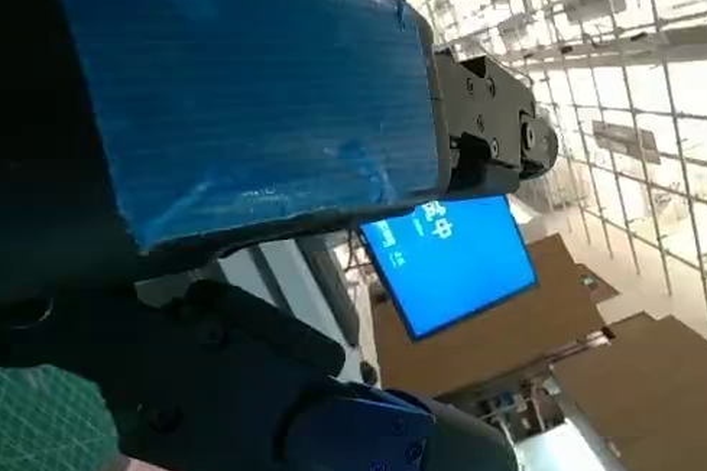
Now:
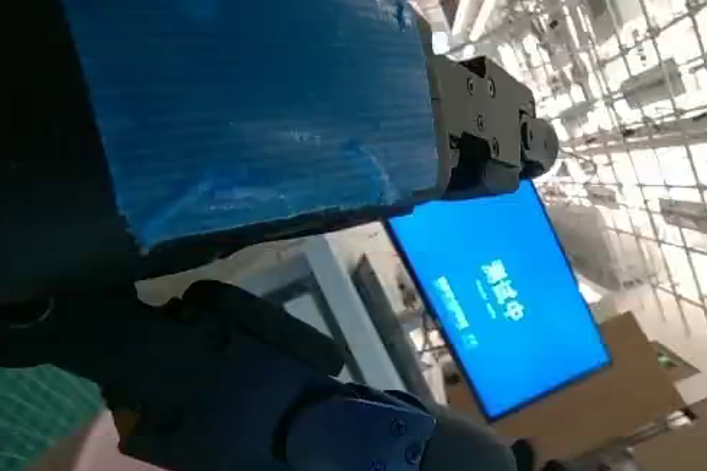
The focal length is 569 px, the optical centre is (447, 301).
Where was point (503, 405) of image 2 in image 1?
[430, 324]
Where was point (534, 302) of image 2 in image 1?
[463, 222]
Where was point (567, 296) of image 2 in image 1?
[499, 217]
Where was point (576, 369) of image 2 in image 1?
[503, 290]
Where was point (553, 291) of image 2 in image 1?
[485, 211]
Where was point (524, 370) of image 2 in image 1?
[451, 290]
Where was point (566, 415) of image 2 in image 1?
[492, 334]
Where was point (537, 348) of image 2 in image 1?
[465, 269]
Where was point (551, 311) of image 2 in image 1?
[481, 230]
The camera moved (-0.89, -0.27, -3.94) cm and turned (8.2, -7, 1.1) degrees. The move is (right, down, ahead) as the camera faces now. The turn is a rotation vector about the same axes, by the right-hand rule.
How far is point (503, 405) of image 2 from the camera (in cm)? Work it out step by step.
Same point in image 1: (430, 324)
Lens distortion: small
Corrected for the turn = (430, 324) rotated by (-8.2, 7, -1.1) degrees = (501, 407)
Shift in x = 501 - 503 = -2 px, too small to triangulate
Depth by eye ~ 138.6 cm
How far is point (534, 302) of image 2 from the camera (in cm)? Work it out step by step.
Same point in image 1: (463, 222)
Lens distortion: small
Corrected for the turn = (463, 222) rotated by (-8.2, 7, -1.1) degrees = (532, 303)
Shift in x = 532 - 534 = -2 px, too small to triangulate
Depth by eye ~ 137.2 cm
